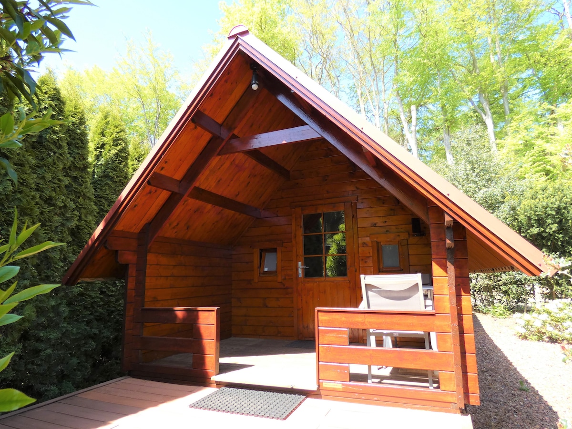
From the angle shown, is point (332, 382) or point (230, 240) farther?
point (230, 240)

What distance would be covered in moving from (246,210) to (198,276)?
1275mm

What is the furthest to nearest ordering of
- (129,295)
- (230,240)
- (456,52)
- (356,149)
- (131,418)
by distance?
(456,52), (230,240), (129,295), (356,149), (131,418)

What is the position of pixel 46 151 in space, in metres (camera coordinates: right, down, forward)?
(-2.87, -0.76, 4.36)

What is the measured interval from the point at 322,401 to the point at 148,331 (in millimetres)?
2477

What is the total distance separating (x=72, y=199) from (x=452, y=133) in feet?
53.0

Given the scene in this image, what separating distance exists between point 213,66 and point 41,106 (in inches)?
93.4

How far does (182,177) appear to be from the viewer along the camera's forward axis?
14.3ft

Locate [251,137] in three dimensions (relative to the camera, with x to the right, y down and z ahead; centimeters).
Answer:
(-38, -85, 398)

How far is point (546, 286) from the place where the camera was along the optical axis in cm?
760

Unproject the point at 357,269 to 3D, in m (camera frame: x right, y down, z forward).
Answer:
(1.08, 0.83, 5.49)

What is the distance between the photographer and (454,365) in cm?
291

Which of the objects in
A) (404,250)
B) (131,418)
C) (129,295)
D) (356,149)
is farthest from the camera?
(404,250)

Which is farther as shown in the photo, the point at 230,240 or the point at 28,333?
the point at 230,240

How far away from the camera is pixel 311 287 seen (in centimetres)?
580

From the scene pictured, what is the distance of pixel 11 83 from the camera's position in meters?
1.44

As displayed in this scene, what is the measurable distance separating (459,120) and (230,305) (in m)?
14.6

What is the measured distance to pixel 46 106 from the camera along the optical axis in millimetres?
4508

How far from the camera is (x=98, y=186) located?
222 inches

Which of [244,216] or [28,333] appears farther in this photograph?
[244,216]

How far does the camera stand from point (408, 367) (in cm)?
299

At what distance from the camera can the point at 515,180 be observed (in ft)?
33.4

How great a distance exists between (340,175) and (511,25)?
560 inches
